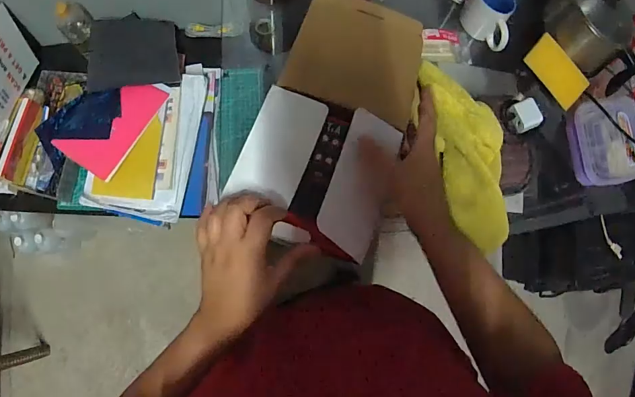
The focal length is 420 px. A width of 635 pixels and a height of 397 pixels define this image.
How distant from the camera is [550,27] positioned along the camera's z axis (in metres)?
0.664

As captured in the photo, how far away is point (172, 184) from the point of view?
2.490 ft

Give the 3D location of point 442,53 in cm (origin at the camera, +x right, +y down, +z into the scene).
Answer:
(22.9, -23.9, 67.0)

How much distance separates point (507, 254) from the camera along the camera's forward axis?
5.003 ft

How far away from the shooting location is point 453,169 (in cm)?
61.5

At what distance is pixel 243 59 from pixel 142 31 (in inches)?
9.33

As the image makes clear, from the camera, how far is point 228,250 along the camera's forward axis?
39.3 centimetres

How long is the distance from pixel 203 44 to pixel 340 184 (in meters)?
0.641

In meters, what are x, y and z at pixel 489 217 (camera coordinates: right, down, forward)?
(0.285, 0.035, 0.638)

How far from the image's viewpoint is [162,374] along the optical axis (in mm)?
368

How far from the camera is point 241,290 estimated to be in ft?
1.270

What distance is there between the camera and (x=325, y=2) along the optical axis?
0.514 metres

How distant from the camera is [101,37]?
79.0 cm

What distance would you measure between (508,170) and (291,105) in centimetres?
62.5

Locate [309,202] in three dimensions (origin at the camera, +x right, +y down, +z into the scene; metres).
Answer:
(-0.008, 0.004, 0.438)

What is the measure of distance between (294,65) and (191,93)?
0.418 metres
